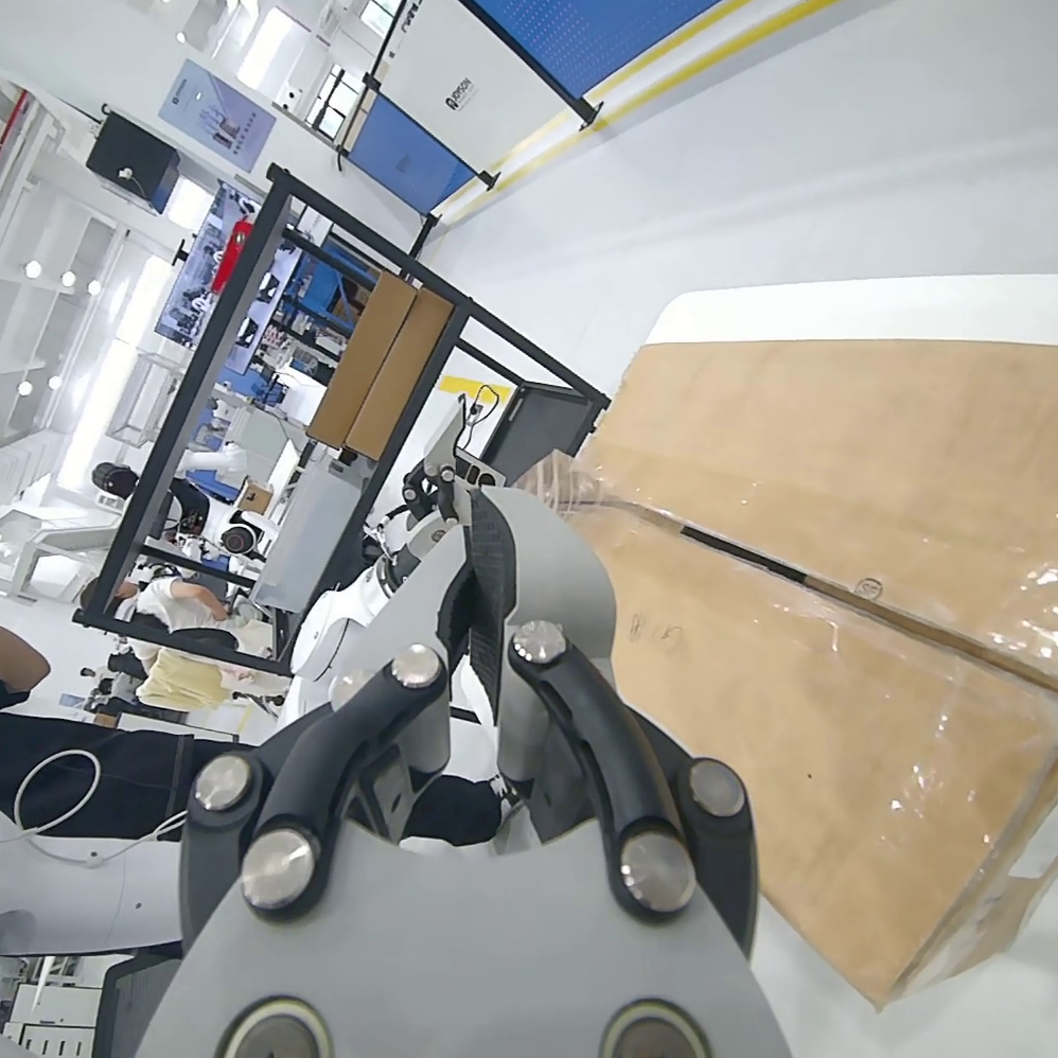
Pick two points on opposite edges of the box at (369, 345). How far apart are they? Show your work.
True size ≈ 29.4 cm
Opposite edges: (322, 442), (401, 280)
Size in the image = √((401 − 322)² + (442 − 280)²) = 180 px
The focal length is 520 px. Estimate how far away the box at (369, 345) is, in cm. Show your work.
Depth = focal length × true size / size in the image = 520 × 29.4 / 180 = 84.9 cm
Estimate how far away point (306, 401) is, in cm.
332.7
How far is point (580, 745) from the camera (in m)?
0.071
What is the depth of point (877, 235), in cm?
95.4
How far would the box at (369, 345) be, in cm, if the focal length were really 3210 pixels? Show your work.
Depth = focal length × true size / size in the image = 3210 × 29.4 / 180 = 524.3 cm
